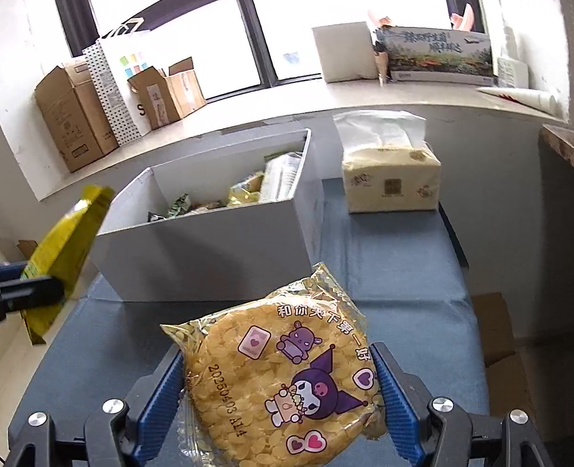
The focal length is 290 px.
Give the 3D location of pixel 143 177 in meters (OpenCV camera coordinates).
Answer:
(-0.242, -0.102, 0.440)

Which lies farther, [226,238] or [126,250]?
[126,250]

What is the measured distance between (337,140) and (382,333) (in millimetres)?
345

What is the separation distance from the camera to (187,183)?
18.37 inches

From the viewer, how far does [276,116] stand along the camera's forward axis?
47.6 centimetres

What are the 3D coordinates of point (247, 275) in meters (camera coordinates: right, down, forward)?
(-0.040, 0.043, 0.289)

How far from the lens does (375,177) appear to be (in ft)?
1.192

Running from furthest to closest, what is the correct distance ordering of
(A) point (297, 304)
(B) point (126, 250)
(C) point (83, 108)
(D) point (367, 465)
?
(C) point (83, 108) > (B) point (126, 250) > (D) point (367, 465) > (A) point (297, 304)

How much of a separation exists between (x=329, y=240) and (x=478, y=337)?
0.218 meters

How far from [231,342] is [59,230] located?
14.4 cm

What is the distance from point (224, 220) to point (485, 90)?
2.106 feet

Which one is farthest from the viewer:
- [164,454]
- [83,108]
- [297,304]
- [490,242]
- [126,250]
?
[83,108]

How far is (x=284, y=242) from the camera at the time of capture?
257mm

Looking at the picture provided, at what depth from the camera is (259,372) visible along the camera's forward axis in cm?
9.5

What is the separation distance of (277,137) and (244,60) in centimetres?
73.6

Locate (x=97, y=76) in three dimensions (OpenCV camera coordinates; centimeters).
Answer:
(-60.1, -54.3, 68.0)

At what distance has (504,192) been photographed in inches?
17.38

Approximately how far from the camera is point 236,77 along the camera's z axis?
0.965 meters

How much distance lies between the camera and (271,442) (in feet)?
0.250

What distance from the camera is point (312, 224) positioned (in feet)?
1.018

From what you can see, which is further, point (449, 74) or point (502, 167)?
point (449, 74)

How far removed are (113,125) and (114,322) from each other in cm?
76.2

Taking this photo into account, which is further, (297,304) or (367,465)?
(367,465)
